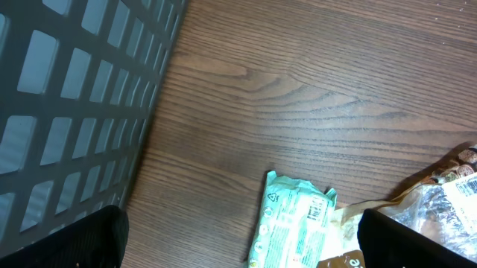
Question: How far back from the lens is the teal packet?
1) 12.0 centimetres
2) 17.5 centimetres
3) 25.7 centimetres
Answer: 3

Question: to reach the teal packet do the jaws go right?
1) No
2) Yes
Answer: 2

